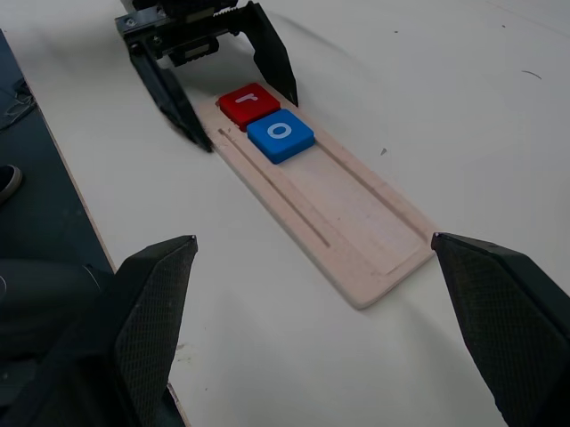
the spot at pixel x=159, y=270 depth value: 0.076 meters
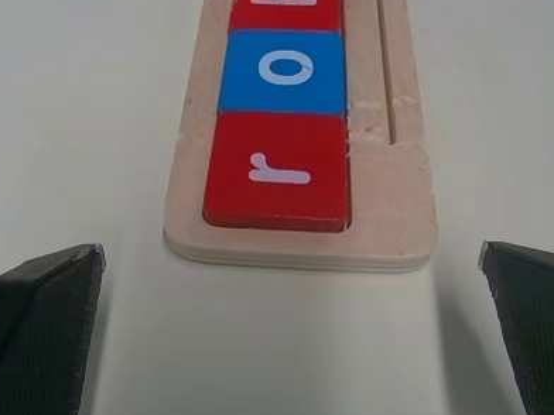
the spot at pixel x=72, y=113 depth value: 0.146 meters
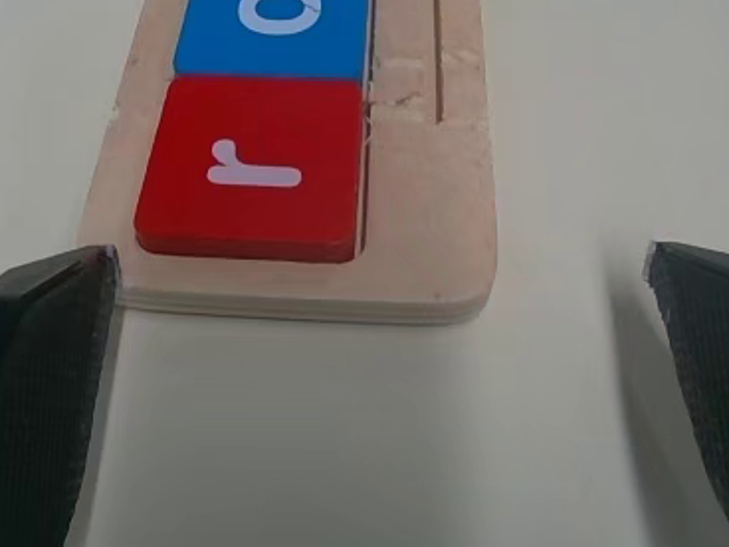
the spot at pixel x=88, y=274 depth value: 0.092 meters
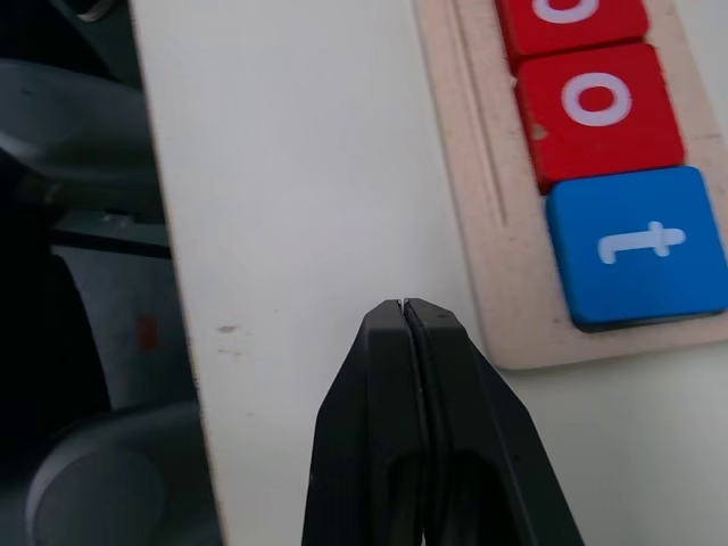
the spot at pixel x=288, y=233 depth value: 0.117 meters
